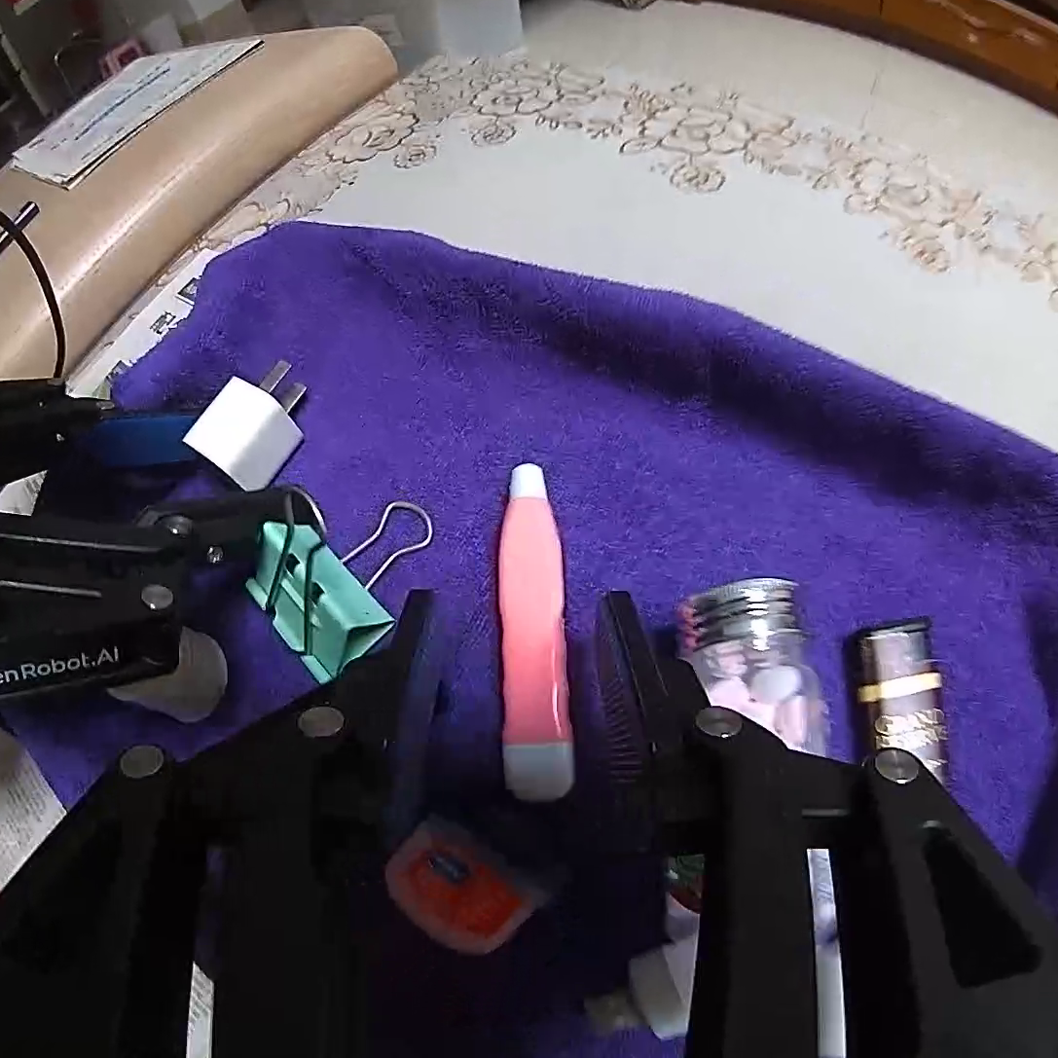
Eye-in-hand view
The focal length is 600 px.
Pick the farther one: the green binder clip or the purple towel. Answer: the purple towel
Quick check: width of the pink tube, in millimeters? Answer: 15mm
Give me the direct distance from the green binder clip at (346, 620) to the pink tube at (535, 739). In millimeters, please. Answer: 56mm
